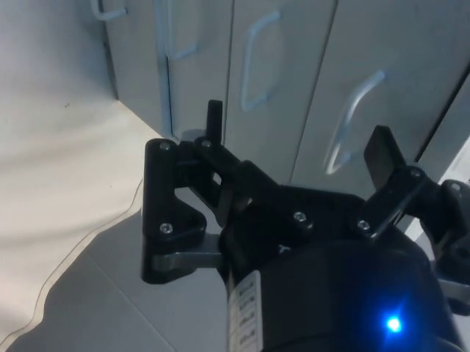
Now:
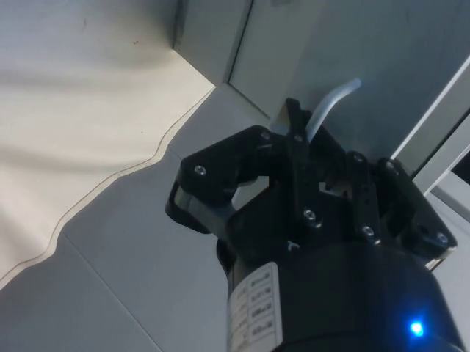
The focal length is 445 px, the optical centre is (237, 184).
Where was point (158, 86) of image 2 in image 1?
[114, 137]
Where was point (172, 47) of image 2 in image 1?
[116, 97]
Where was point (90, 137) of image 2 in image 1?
[47, 205]
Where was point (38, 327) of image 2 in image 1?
out of view
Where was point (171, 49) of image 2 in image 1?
[114, 100]
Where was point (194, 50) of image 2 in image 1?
[132, 100]
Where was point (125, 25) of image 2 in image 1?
[45, 91]
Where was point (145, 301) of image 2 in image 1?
[182, 329]
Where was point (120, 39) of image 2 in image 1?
[44, 106]
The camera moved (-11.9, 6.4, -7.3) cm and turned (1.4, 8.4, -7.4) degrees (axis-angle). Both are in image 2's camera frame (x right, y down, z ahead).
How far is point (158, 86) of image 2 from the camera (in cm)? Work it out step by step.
In image 1: (114, 137)
Lens distortion: small
With the camera's turn undone = (114, 137) rotated by (-1.4, -8.4, 7.4) degrees = (48, 125)
Shift in x = 48 - 158 = -110 px
Pixels from centre = 48 - 237 = -189 px
Depth = (focal length * move right - pixels from centre * move ahead) / shift = (445 * (-11.9) - (-189) * (-7.3)) / (-110) = (-5295.5 - 1379.7) / (-110) = -6675.2 / (-110) = 60.7 cm
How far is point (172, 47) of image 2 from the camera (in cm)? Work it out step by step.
In image 1: (116, 97)
Lens distortion: small
With the camera's turn undone = (116, 97) rotated by (-1.4, -8.4, 7.4) degrees = (56, 84)
Shift in x = 56 - 172 = -116 px
Pixels from centre = 56 - 237 = -181 px
Depth = (focal length * move right - pixels from centre * move ahead) / shift = (445 * (-11.9) - (-181) * (-7.3)) / (-116) = (-5295.5 - 1321.3) / (-116) = -6616.8 / (-116) = 57.0 cm
